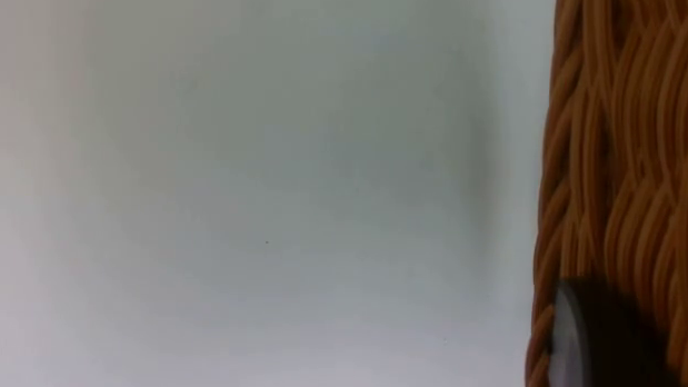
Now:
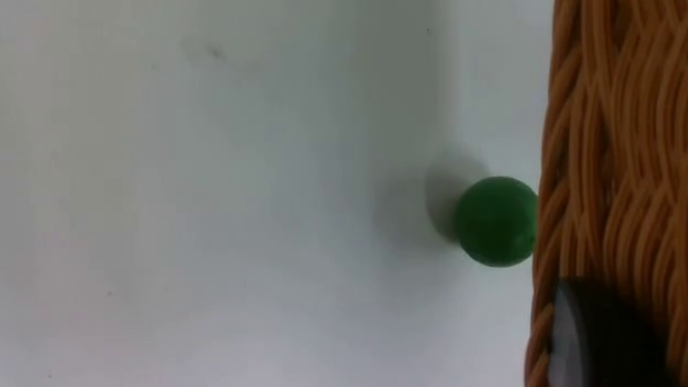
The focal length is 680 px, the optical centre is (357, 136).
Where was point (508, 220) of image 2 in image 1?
out of view
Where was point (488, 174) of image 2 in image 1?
out of view
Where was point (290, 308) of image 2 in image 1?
hidden
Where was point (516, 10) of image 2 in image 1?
out of view
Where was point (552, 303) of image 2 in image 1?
on the gripper
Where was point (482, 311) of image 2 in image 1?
out of view
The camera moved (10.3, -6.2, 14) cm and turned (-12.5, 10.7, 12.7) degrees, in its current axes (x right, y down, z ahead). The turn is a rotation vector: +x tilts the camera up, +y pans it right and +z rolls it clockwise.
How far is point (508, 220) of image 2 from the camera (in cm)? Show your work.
In image 1: out of view, so can't triangulate
Depth ≈ 31.7 cm
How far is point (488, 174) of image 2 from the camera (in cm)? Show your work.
In image 1: out of view, so can't triangulate
Depth ≈ 35.7 cm
